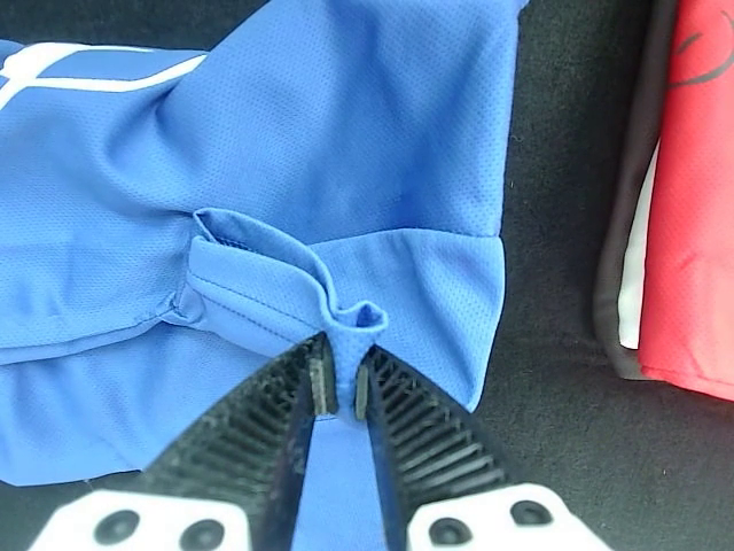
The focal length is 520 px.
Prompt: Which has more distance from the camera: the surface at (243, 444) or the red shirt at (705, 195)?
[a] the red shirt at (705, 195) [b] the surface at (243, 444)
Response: a

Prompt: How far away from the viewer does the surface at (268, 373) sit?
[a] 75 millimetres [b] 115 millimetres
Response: b

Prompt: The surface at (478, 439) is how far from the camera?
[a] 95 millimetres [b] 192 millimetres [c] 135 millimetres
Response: a

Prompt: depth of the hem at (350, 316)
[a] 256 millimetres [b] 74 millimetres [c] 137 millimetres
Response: c

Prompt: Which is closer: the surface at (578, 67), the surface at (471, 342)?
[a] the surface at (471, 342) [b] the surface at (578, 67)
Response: a

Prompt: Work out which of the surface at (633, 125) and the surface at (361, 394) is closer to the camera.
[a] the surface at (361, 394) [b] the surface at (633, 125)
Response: a

